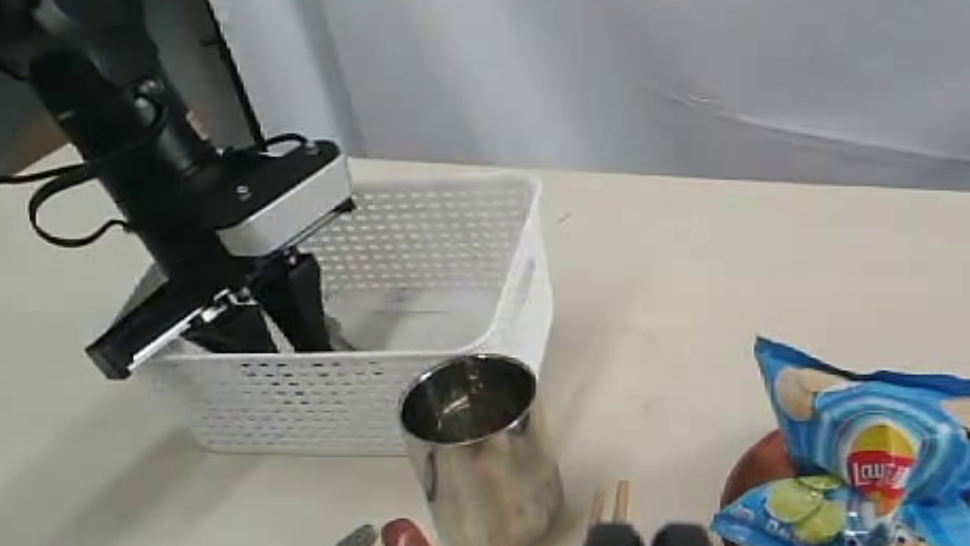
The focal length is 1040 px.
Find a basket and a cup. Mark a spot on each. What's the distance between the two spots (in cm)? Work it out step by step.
Basket: pixel (437, 263), depth ≈ 70.9 cm
Cup: pixel (479, 443), depth ≈ 45.4 cm
Difference in the image plane ≈ 11.5 cm
Depth difference = 70.9 − 45.4 = 25.5 cm
Distance = √(difference in the image plane² + depth difference²) = √(11.5² + 25.5²) = 28.0 cm
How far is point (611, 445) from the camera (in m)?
0.56
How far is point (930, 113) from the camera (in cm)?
97.4
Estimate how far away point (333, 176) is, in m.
0.55
